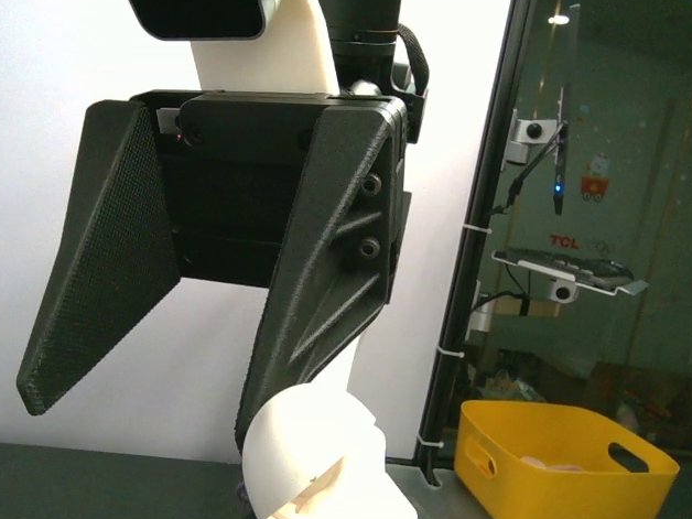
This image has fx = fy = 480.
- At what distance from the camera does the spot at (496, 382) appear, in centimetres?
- ~302.4 cm.
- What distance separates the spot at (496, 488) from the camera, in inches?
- ~27.0 in.
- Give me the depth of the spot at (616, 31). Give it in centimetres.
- ~265.0 cm.
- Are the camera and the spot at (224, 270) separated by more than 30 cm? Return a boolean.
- False
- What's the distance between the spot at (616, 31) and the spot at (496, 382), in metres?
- ~2.142 m.
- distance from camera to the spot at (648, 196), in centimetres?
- ~281.4 cm.
